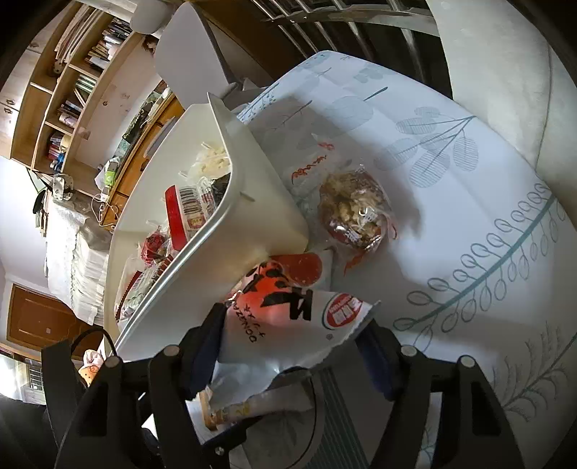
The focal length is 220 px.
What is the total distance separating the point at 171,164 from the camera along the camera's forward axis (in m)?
0.28

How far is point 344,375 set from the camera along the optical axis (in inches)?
4.94

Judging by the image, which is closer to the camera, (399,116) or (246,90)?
(399,116)

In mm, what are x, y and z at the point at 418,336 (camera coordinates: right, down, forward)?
(76, 52, 107)

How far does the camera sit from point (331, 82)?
0.701ft

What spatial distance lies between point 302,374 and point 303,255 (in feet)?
0.23

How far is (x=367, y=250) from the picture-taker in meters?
0.12

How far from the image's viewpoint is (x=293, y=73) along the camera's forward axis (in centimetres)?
27.4

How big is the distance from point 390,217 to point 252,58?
89.4cm

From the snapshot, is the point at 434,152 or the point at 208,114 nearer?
the point at 434,152

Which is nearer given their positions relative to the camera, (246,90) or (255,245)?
(255,245)

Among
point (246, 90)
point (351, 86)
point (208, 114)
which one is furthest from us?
point (246, 90)

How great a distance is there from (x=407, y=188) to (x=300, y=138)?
0.417ft

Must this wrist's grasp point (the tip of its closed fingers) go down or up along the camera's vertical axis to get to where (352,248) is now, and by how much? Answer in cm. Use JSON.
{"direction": "up", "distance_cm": 3.6}

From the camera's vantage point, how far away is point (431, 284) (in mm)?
111

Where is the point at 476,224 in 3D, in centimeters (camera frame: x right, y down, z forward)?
(11.7, -1.5, 10.1)

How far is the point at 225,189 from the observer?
15.5 centimetres

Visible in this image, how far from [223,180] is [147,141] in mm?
1076

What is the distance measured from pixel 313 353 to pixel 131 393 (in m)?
0.08

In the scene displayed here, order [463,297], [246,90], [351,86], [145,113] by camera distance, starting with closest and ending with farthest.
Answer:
[463,297]
[351,86]
[246,90]
[145,113]

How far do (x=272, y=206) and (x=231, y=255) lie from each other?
0.114 ft

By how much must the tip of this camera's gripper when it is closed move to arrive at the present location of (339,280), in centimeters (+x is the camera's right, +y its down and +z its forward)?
(3.2, -1.4, 1.7)

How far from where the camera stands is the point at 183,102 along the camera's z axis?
2.314 feet

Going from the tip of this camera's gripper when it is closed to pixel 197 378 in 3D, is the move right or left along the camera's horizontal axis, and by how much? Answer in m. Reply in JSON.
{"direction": "left", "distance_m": 0.036}

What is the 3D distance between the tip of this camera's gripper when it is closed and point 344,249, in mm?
48

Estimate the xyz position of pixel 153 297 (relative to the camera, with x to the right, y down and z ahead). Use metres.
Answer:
(-0.087, 0.032, 0.120)

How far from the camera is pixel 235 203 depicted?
0.10 meters
